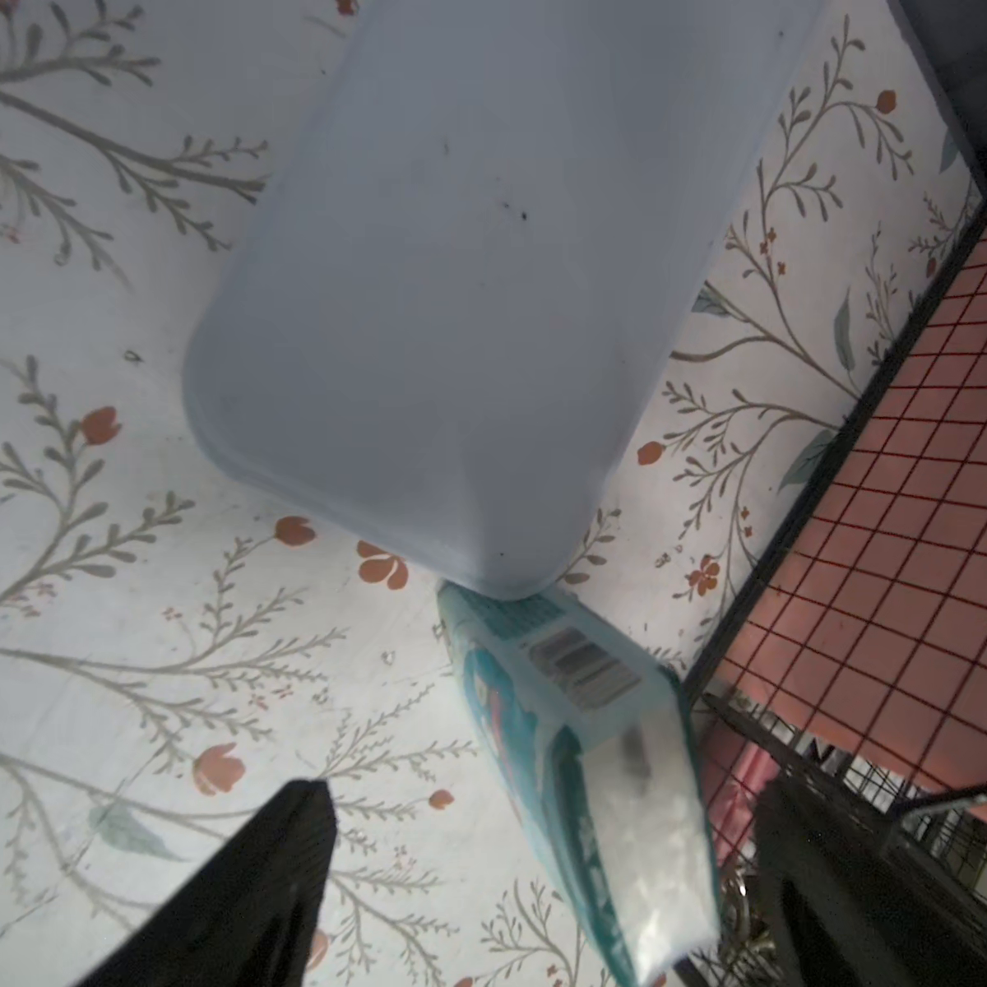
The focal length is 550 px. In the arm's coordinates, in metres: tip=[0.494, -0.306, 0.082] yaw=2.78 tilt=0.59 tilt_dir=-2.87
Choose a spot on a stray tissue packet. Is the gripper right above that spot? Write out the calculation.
Stray tissue packet: pixel (572, 734)
Going straight down, the gripper lands at: (534, 805)
Error right in the image ≈ 0.001 m
Error up in the image ≈ 0.017 m
Image right, in the arm's axes = (cos(yaw), sin(yaw)) = (cos(2.78), sin(2.78)) = (-0.935, 0.354)
Image up, in the arm's axes = (-sin(yaw), cos(yaw)) = (-0.354, -0.935)
Move = error right × image right + error up × image up = 0.001 × (-0.935, 0.354) + 0.017 × (-0.354, -0.935) = (-0.007, -0.016) m
Target = tip + move = (0.494, -0.306) + (-0.007, -0.016) = (0.487, -0.322) m
Distance to move = √((-0.007)² + (-0.016)²) = 0.017 m
Lined up (within 0.02 m)? 0.017 < 0.02, so yes
